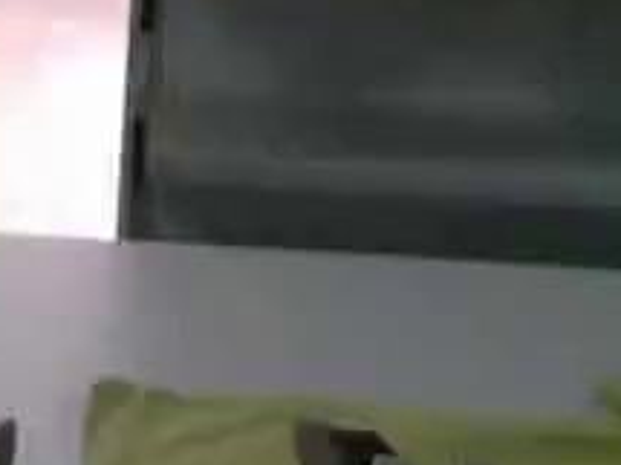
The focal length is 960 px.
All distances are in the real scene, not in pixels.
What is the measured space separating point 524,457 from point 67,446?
0.22 m

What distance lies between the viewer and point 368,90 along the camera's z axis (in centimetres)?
166.2

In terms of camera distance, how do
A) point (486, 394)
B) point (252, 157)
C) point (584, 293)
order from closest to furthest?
1. point (486, 394)
2. point (584, 293)
3. point (252, 157)

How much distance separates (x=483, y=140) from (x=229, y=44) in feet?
1.42

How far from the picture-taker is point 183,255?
71.2cm

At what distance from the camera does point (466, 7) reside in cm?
164.4

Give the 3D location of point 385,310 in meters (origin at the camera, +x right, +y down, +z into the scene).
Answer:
(0.046, 0.052, 0.662)

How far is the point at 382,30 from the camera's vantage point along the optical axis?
1.63 m

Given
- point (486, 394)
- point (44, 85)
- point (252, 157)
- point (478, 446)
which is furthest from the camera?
point (44, 85)

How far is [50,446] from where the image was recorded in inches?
17.35

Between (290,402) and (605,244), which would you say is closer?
(290,402)

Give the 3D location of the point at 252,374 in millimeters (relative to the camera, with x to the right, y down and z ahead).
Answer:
(-34, 80, 545)

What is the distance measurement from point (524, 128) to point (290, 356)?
1106mm

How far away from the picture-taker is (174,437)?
462 mm

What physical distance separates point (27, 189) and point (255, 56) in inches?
21.62

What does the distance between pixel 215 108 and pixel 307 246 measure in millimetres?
320

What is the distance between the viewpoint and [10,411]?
0.46m

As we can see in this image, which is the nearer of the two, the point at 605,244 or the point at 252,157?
the point at 252,157

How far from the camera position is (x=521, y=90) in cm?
170.6

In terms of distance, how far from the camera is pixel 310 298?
0.66 metres

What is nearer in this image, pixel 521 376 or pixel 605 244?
pixel 521 376

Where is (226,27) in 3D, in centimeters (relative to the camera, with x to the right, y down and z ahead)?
(-14.2, -34.0, 158.5)

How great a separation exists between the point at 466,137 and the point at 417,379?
3.242 ft
